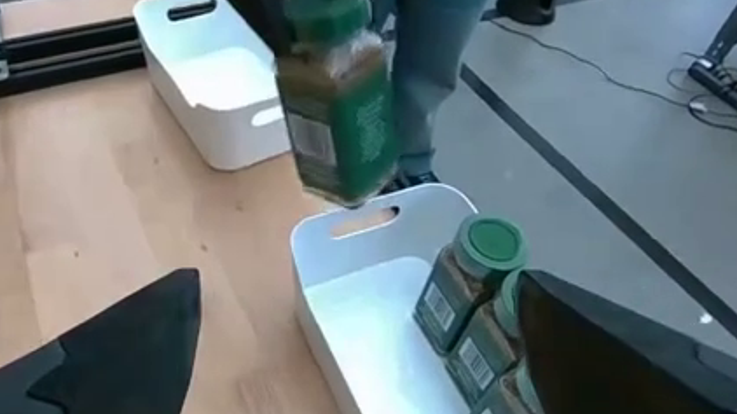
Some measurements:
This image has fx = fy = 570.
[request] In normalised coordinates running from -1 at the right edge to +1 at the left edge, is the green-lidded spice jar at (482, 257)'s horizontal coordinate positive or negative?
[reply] negative
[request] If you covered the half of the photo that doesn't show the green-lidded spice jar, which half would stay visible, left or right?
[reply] right
